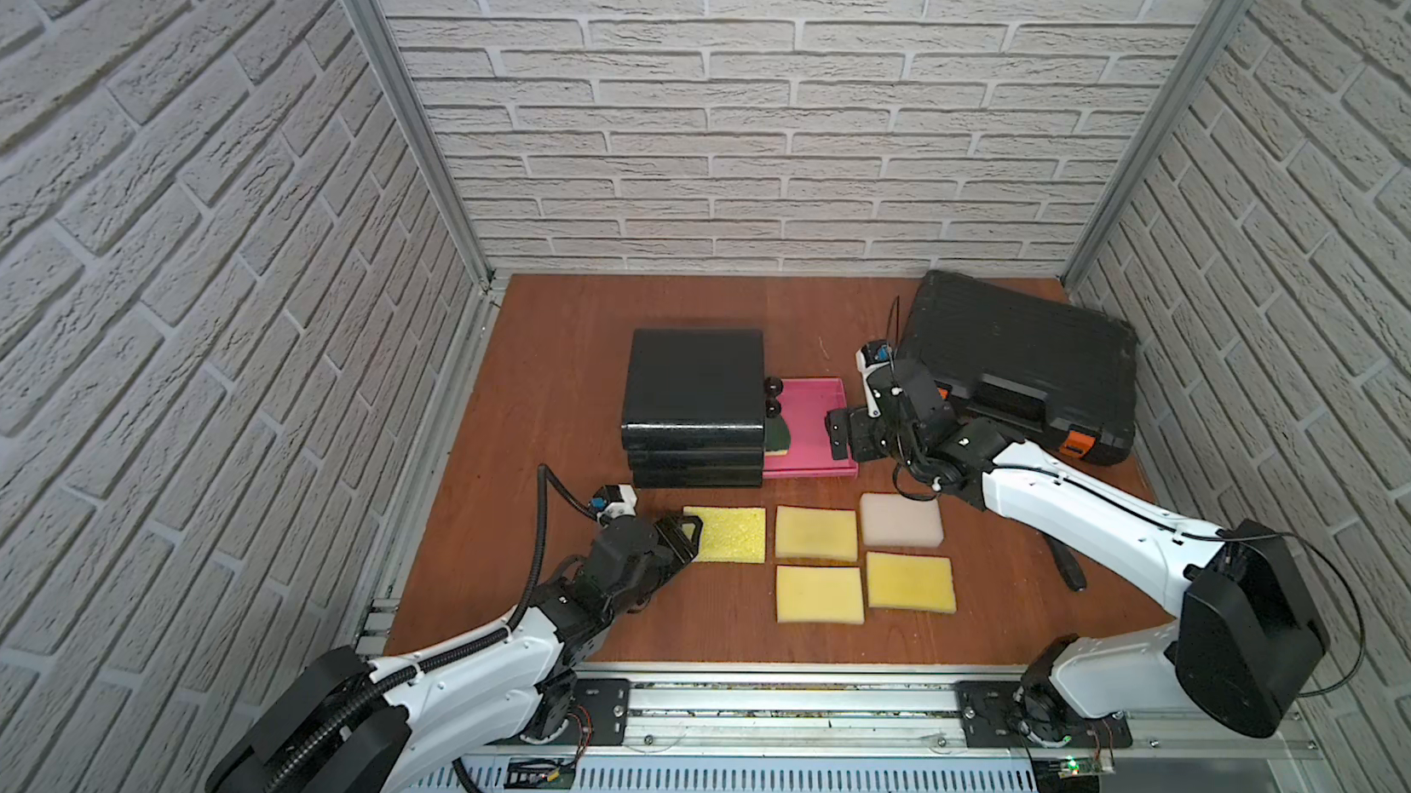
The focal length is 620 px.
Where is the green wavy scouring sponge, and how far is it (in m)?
(777, 442), 0.966 m
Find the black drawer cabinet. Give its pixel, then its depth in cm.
(694, 400), 83.5 cm
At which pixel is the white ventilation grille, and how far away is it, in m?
(550, 781), 0.721 m
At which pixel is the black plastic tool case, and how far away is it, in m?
(1062, 376), 1.001 m
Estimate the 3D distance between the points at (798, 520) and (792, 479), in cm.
7.3
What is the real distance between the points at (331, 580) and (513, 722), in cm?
39.9
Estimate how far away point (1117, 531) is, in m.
0.487
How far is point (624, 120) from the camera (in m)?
1.020
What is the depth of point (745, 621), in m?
0.828
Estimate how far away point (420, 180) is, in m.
1.049
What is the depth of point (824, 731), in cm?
75.0
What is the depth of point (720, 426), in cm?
80.6
